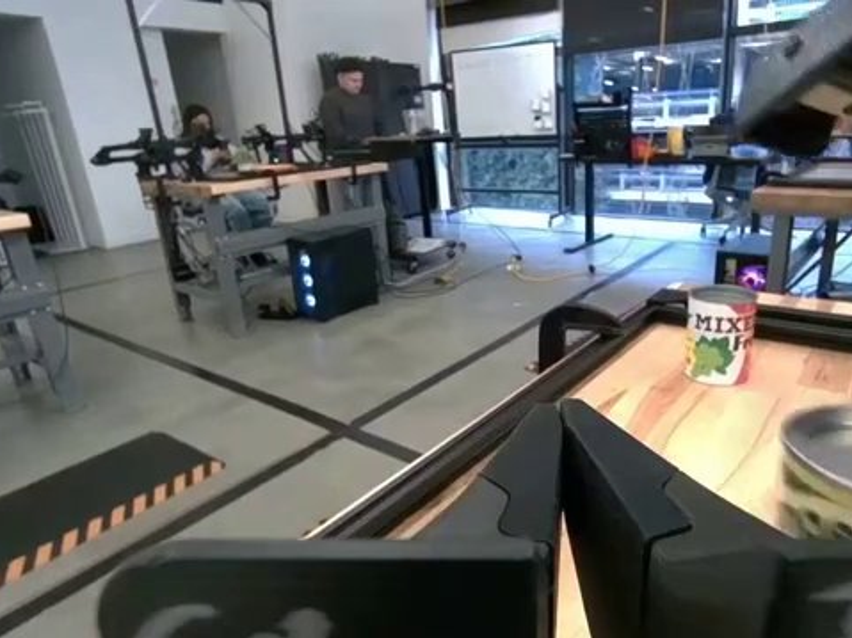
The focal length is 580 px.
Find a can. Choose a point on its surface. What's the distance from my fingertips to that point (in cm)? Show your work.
Where the fingertips would meet: at (555, 426), depth ≈ 11.0 cm
Can: at (723, 303), depth ≈ 55.6 cm
Ahead = object depth − fingertip depth = 55.6 − 11.0 = 44.6 cm
Right of the fingertips ≈ 20.3 cm
Down from the fingertips ≈ -4.1 cm
Total distance = √(ahead² + right² + down²) = √(44.6² + 20.3² + (-4.1)²) = 49.2 cm
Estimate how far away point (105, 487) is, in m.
1.945
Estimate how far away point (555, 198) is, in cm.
545.3
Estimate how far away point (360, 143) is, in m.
3.987
